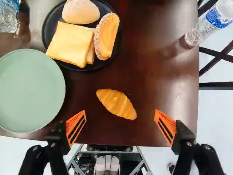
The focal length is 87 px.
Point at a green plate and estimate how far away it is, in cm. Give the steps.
Position in the image: (31, 91)
Endpoints: (32, 49), (32, 131)
Size in the image = 131 - 49 = 82 px
Real size ~ 25.0 cm
Depth = focal length * real size / size in the image = 87 * 25.0 / 82 = 26.5 cm
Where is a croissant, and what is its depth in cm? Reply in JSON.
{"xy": [116, 103], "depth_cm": 24.6}
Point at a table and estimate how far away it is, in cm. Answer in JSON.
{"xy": [160, 21], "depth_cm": 31.4}
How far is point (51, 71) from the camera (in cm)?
27.0
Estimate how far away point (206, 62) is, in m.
1.092
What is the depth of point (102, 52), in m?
0.241
